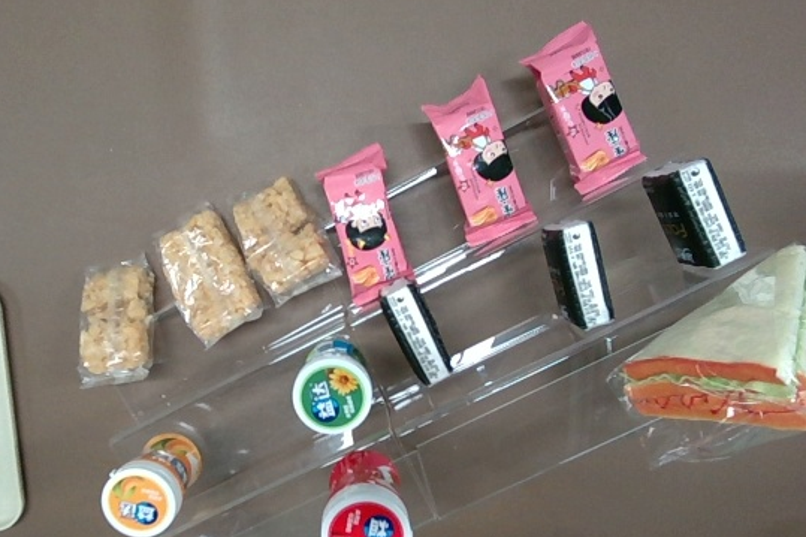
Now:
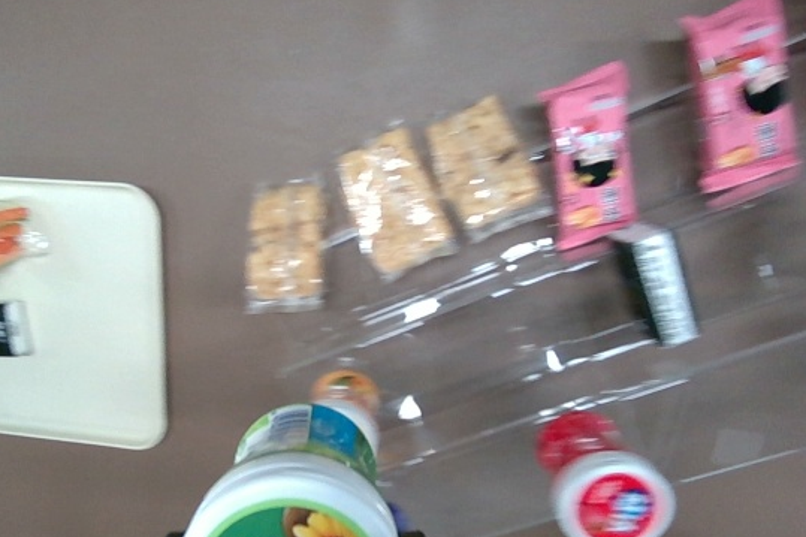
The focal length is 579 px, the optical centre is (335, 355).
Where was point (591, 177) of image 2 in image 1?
[362, 241]
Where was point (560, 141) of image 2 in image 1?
[337, 212]
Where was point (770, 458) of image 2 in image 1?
[585, 477]
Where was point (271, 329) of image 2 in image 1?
[116, 401]
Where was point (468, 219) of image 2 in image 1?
[271, 285]
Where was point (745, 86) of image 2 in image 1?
[477, 158]
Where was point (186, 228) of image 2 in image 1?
[27, 313]
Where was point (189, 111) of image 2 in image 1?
[20, 207]
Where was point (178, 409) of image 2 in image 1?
[35, 486]
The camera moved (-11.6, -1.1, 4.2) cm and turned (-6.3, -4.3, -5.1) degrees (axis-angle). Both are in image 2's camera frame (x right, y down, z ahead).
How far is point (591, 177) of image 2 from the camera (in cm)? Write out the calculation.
Match in image 1: (362, 241)
Lens distortion: small
Corrected for the turn = (362, 241) rotated by (6.3, 4.3, 5.1) degrees = (420, 177)
Shift in x = 420 - 591 = -171 px
Pixels from centre = 420 - 335 = 85 px
Depth = (focal length · move right - pixels from centre · move ahead) / shift = (579 · (-11.6) - 85 · 4.2) / (-171) = (-6716.4 - 357) / (-171) = -7073.4 / (-171) = 41.4 cm
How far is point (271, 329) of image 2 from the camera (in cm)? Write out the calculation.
Match in image 1: (116, 401)
Lens distortion: small
Corrected for the turn = (116, 401) rotated by (6.3, 4.3, 5.1) degrees = (164, 320)
Shift in x = 164 - 271 = -107 px
Pixels from centre = 164 - 335 = -171 px
Depth = (focal length · move right - pixels from centre · move ahead) / shift = (579 · (-11.6) - (-171) · 4.2) / (-107) = (-6716.4 - (-718.2)) / (-107) = -5998.2 / (-107) = 56.1 cm
